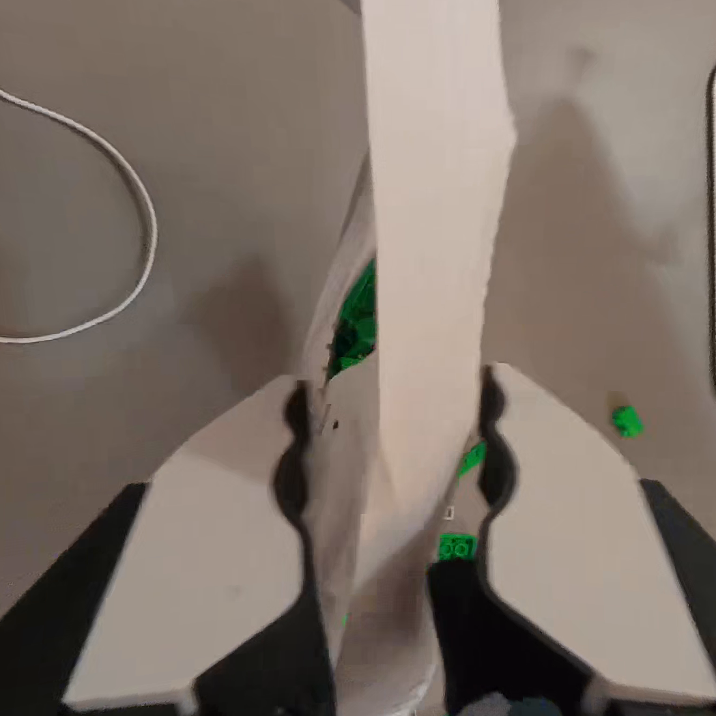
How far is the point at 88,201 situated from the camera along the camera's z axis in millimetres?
264

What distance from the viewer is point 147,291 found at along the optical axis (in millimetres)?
266

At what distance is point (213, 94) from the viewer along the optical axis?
27.8cm

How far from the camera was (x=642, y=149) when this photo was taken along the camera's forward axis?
1.064ft

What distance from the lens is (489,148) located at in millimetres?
91

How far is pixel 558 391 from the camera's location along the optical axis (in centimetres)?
30.5

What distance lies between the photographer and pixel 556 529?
3.07 inches

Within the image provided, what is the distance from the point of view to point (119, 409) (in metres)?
0.26

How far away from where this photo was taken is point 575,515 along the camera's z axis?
0.08 metres
